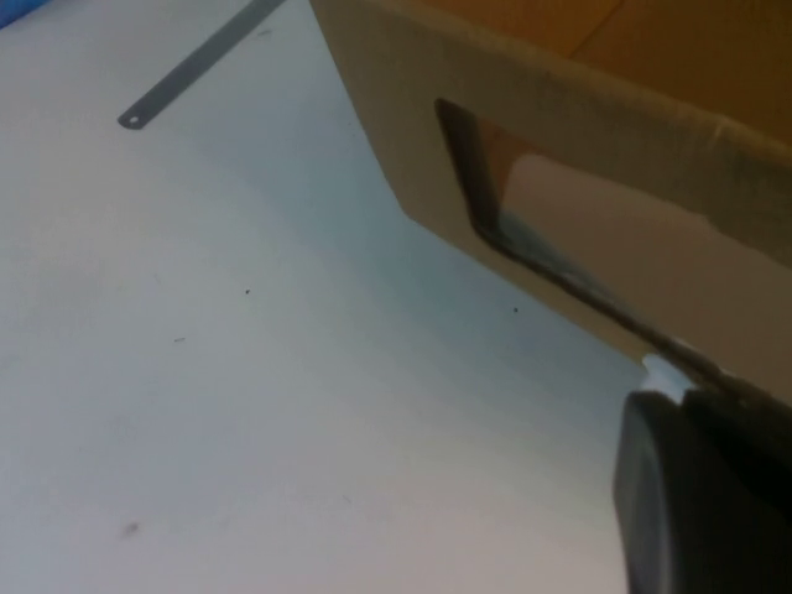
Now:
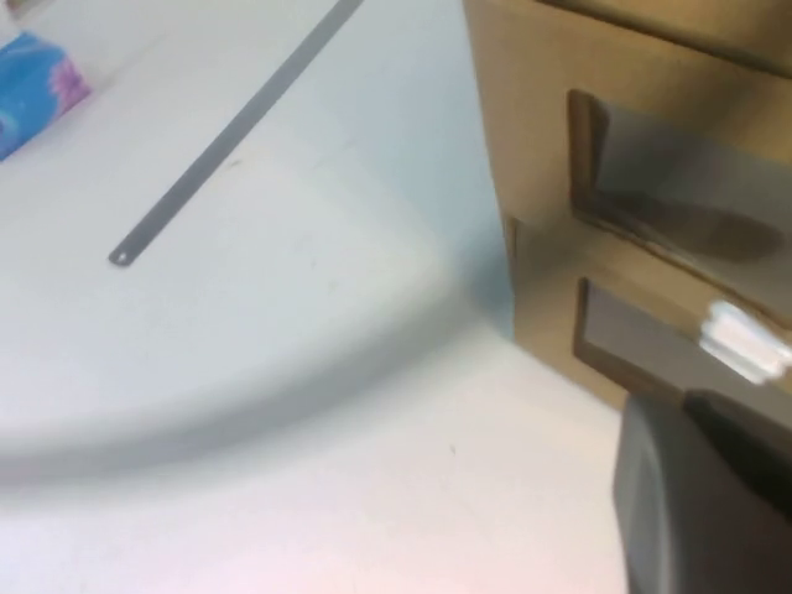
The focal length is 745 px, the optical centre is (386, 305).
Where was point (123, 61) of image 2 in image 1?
out of view
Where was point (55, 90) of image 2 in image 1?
out of view
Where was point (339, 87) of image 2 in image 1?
out of view
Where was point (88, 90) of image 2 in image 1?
out of view
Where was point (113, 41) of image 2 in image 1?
out of view
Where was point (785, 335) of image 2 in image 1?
out of view
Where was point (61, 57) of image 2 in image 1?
out of view
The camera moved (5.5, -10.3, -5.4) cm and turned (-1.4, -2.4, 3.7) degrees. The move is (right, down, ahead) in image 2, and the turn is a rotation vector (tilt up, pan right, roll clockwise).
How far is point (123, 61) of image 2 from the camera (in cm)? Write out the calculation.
In image 1: out of view, so can't triangulate
Depth by eye ≈ 89.4 cm
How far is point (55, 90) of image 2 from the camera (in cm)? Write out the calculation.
In image 1: out of view, so can't triangulate
Depth by eye ≈ 82.7 cm
